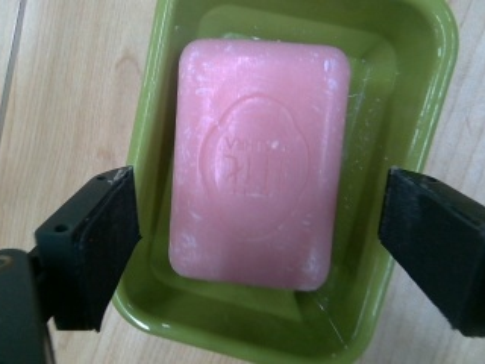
Would a ruler show the pink rectangular soap bar as wider than 10 cm?
(1) No
(2) Yes
Answer: (1)
wondering how long the pink rectangular soap bar is
(1) 14.6 cm
(2) 20.9 cm
(3) 10.2 cm
(4) 7.1 cm
Answer: (4)
What's the camera's distance to the pink rectangular soap bar?
(1) 17.7 cm
(2) 33.3 cm
(3) 9.4 cm
Answer: (3)
Work out how far the green plastic dish is from the camera's viewpoint.
(1) 5.0 cm
(2) 9.6 cm
Answer: (2)
